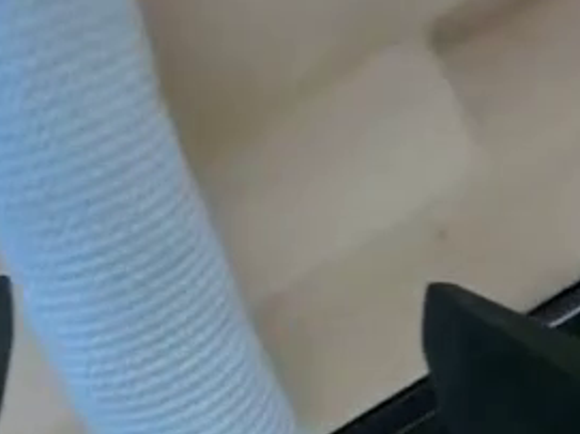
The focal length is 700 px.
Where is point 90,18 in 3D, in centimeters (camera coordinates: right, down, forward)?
(-3.7, -3.7, 12.4)

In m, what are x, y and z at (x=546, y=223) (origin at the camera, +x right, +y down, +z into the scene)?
(0.077, 0.002, 0.229)

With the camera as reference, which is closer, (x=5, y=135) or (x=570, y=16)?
(x=5, y=135)

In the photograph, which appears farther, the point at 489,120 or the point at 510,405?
the point at 489,120

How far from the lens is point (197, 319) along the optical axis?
15.7 cm

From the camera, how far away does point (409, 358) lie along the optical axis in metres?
0.230

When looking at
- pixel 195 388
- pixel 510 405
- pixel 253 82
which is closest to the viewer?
pixel 510 405

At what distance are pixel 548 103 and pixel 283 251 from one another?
0.088 m

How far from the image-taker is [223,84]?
18.4 centimetres

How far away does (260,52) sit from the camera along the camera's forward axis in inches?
7.26

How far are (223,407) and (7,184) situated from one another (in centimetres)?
7.3

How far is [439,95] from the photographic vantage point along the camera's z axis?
204mm

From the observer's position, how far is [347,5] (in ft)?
0.616

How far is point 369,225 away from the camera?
210mm

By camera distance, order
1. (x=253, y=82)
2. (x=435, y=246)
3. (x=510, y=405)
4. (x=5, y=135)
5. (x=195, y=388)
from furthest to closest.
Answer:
1. (x=435, y=246)
2. (x=253, y=82)
3. (x=195, y=388)
4. (x=5, y=135)
5. (x=510, y=405)

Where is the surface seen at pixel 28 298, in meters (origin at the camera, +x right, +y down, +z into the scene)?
(-0.060, 0.019, 0.152)

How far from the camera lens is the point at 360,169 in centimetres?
20.4

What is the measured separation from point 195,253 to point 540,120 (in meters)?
0.118

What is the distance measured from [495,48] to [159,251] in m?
0.116

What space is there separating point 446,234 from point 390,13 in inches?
2.69

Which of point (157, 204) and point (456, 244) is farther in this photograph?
point (456, 244)

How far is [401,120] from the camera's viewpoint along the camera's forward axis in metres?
0.203
